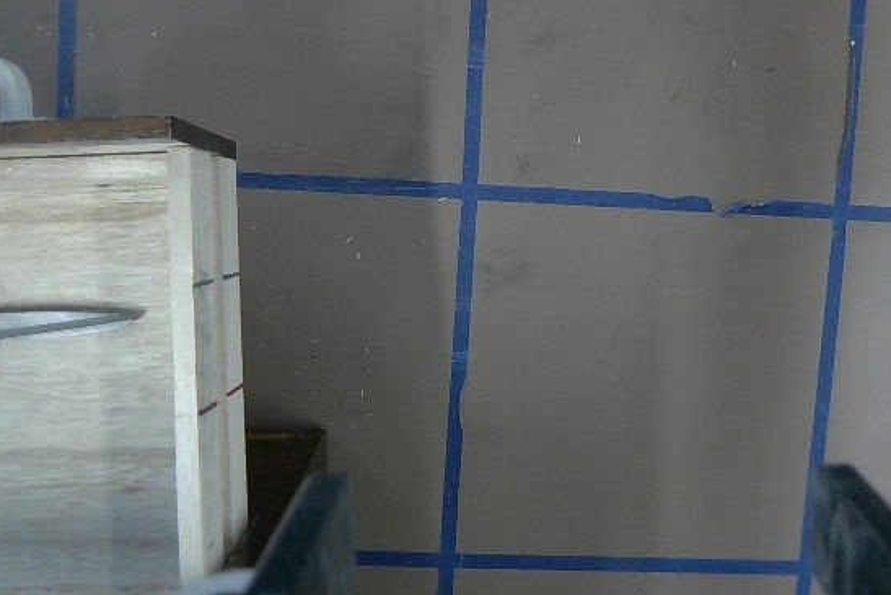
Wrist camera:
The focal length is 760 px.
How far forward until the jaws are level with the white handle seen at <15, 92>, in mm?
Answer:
163 mm.
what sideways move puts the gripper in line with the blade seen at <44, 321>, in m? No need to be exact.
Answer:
Left by 0.23 m.
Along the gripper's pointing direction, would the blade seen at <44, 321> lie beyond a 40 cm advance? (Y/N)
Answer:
N.
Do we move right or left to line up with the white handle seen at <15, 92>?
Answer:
Left.
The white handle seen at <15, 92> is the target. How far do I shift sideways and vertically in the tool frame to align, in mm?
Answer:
Left by 224 mm, then up by 90 mm.
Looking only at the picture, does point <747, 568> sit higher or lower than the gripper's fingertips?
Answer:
Lower.
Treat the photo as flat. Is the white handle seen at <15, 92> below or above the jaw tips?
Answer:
Above.
